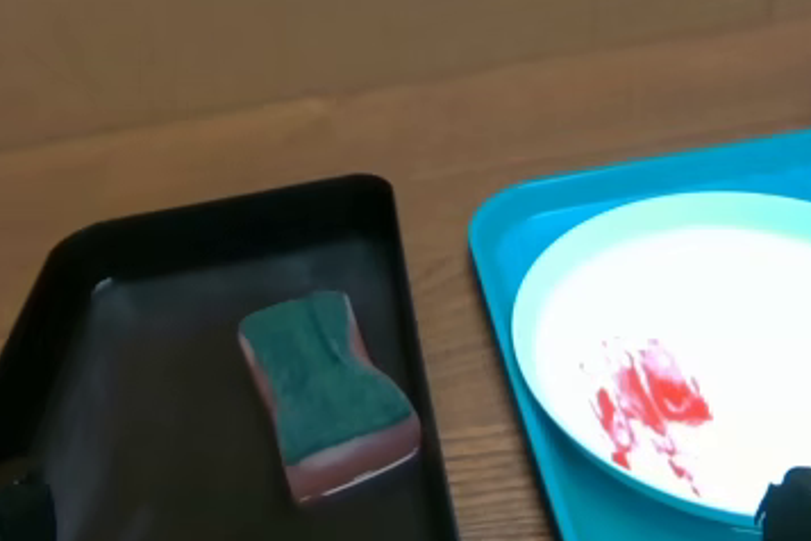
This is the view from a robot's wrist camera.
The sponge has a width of 4.7 cm.
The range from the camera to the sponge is 28.3 cm.
